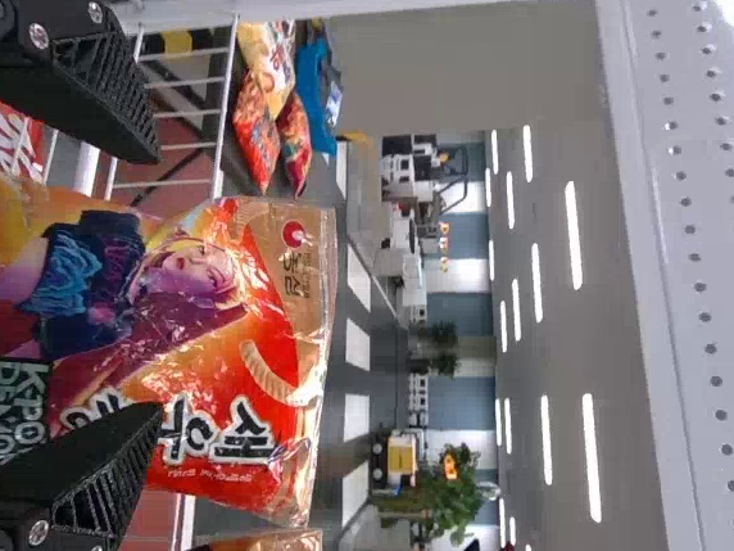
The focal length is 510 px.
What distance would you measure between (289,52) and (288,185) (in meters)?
0.34

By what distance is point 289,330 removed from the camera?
253 mm

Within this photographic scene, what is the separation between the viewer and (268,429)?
23.3cm

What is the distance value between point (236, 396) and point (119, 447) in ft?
0.32

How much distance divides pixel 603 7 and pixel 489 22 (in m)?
1.60

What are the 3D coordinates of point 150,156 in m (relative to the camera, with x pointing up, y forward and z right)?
(0.036, 0.153, -0.066)

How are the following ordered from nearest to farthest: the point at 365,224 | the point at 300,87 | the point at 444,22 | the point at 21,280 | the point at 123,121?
the point at 123,121
the point at 21,280
the point at 300,87
the point at 444,22
the point at 365,224

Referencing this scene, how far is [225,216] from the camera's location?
0.25m

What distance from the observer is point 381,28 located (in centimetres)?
177.8

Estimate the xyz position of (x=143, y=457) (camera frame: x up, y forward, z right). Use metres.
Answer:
(-0.052, 0.142, -0.064)

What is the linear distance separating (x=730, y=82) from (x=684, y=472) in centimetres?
21.9

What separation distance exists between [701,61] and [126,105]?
1.045 feet

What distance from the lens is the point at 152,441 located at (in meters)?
0.15

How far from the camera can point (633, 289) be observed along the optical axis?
10.55 inches

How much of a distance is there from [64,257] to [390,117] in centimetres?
221.3

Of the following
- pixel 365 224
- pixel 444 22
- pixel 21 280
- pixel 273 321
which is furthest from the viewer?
pixel 365 224

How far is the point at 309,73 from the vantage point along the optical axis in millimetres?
1459

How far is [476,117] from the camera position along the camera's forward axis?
2277 millimetres

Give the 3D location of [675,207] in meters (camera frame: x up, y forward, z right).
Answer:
(0.037, 0.276, 0.167)

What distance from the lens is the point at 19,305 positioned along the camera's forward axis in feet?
0.67

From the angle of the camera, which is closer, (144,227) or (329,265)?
(144,227)

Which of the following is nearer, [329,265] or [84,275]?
[84,275]
